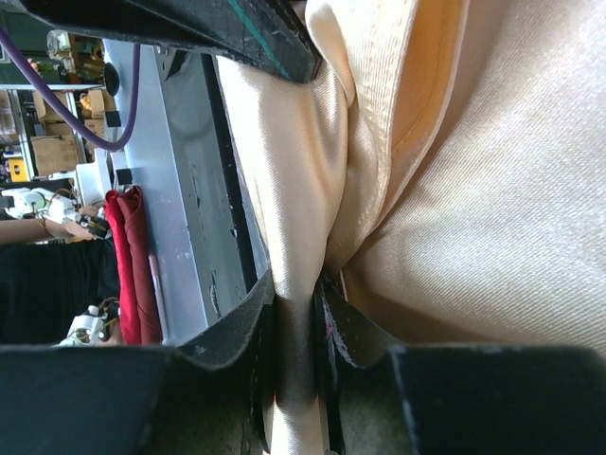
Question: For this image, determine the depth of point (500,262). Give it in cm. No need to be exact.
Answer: 8

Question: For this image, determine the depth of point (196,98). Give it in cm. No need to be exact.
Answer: 26

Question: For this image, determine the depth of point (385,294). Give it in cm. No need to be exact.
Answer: 12

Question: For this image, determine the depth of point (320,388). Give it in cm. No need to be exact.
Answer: 11

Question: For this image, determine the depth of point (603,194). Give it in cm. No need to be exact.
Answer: 7

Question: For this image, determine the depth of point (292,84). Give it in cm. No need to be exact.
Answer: 11

